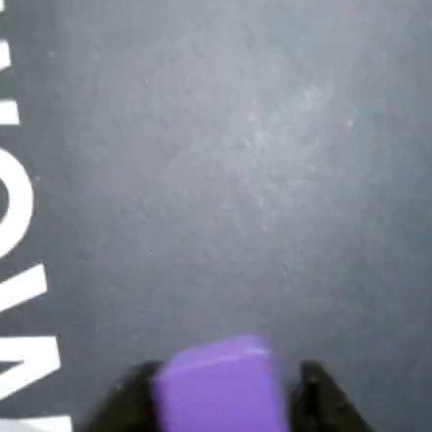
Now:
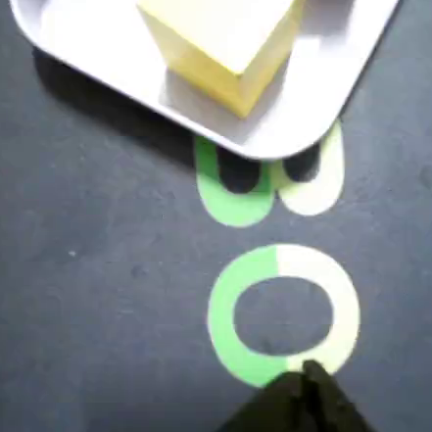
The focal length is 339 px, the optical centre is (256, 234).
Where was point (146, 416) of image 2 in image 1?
out of view
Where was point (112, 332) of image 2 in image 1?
out of view
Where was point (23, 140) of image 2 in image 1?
out of view
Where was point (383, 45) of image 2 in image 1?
out of view
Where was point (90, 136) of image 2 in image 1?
out of view
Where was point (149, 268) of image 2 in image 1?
out of view
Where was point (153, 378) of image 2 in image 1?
out of view
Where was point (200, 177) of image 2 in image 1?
out of view
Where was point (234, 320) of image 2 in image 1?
out of view
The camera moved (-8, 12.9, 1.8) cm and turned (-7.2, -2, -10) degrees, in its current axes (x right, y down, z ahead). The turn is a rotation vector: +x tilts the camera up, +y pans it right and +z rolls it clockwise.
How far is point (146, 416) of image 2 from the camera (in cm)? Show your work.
Same point in image 1: out of view, so can't triangulate
Depth by eye: about 8.6 cm
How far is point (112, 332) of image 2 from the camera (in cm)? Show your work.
Same point in image 1: out of view, so can't triangulate
Depth by eye: about 8.4 cm
